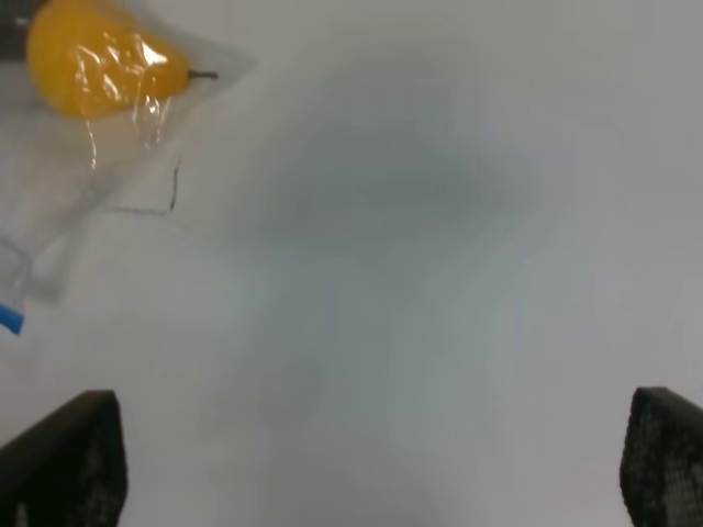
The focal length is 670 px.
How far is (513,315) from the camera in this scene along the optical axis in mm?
396

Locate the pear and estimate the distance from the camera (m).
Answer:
(95, 62), 0.413 m

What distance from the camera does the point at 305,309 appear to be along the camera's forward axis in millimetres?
391

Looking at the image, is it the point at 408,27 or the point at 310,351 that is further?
the point at 408,27

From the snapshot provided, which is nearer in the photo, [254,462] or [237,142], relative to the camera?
[254,462]

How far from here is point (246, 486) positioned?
34.7 centimetres

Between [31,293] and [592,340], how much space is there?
0.325 meters

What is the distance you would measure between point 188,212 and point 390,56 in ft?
0.598

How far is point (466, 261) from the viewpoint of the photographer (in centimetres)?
41.0

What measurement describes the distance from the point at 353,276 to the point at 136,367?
13.3 cm

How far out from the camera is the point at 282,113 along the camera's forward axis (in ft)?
1.474

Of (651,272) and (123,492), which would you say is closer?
(123,492)

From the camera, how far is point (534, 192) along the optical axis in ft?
1.421

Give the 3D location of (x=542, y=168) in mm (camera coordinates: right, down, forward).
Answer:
(124, -63, 441)

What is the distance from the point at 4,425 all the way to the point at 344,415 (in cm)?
17.9

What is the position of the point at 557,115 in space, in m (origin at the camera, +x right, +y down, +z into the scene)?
(0.139, -0.102, 0.460)

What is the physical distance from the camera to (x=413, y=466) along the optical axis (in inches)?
14.01

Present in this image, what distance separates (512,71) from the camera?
0.474 metres
